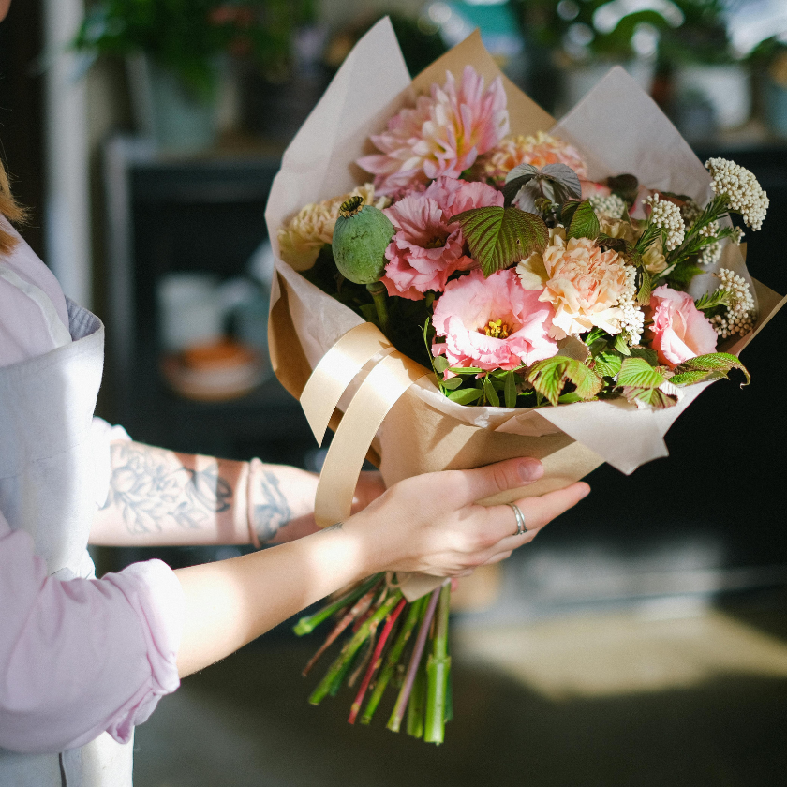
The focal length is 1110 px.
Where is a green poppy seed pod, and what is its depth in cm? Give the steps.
Pixel: (361, 241)
Endpoints: (360, 197), (362, 283)
Size in the image = √((362 − 360)² + (283 − 197)²) = 86 px
True size ≈ 5.8 cm
Distance = focal length × true size ÷ size in the image = 1110 × 5.8 ÷ 86 = 74.9 cm
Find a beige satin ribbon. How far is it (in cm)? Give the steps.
Pixel: (355, 414)
Endpoints: (321, 527), (376, 328)
Size in the image = √((376 − 321)² + (527 − 328)²) = 206 px
True size ≈ 14.5 cm
Distance = focal length × true size ÷ size in the image = 1110 × 14.5 ÷ 206 = 78.1 cm
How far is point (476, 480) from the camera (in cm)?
80.0
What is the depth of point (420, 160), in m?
0.835
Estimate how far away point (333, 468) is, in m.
0.803
